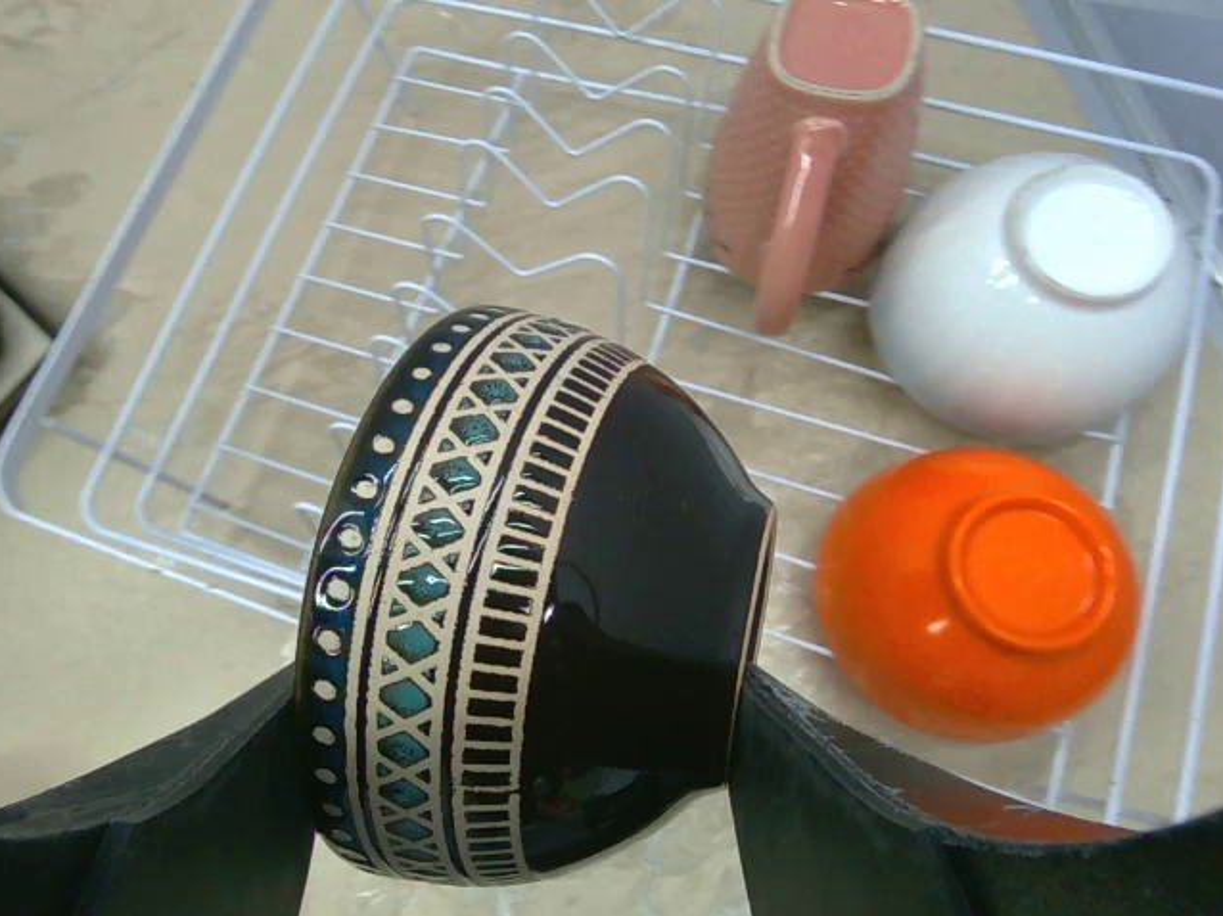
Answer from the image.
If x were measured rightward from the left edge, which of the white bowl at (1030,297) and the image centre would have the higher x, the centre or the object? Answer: the object
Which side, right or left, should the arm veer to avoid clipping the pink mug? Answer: left
